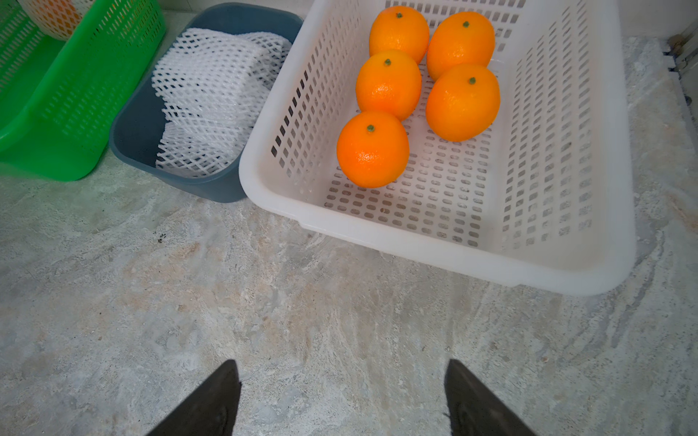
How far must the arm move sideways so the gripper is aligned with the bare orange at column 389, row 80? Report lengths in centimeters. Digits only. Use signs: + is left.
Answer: -5.3
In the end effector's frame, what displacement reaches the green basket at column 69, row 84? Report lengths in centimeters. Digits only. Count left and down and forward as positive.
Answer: (+30.9, -10.4, +25.6)
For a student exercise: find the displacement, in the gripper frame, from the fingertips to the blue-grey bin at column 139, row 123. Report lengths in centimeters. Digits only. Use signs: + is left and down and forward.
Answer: (+23.6, -6.5, +24.7)
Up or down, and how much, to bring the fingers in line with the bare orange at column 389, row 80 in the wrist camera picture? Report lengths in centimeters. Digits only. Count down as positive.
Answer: -10.5
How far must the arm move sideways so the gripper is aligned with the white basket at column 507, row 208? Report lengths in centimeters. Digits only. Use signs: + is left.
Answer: -17.3
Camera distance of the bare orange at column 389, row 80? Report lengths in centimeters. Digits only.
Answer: 26.4
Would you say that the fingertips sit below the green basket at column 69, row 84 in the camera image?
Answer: yes
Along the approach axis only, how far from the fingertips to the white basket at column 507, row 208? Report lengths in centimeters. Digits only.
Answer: 17.5
